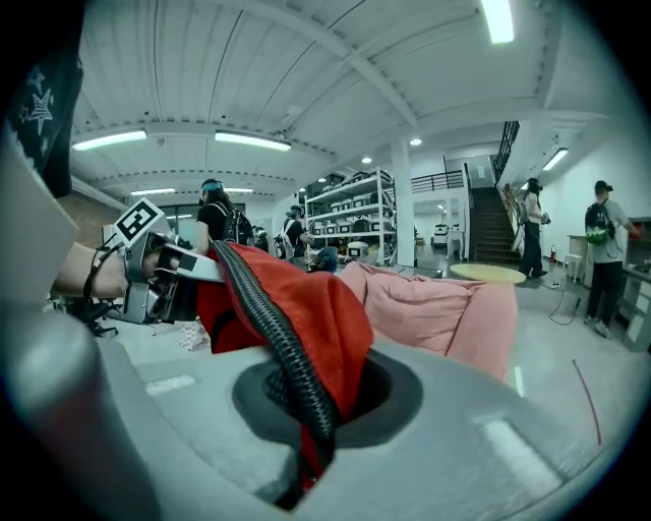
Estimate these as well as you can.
The surface at <419, 196> lies at a distance from the surface at <381, 302> of about 8.01 meters.
Seen from the camera, the surface at <332, 248> lies at a depth of 2.65 meters.
Between the surface at <347, 162> and the surface at <394, 156>, the one more in the foreground is the surface at <394, 156>.
Looking at the surface at <352, 250> and the surface at <419, 196>, the camera sits closer to the surface at <352, 250>.
The camera is separated from the surface at <286, 234> by 2.24 meters.
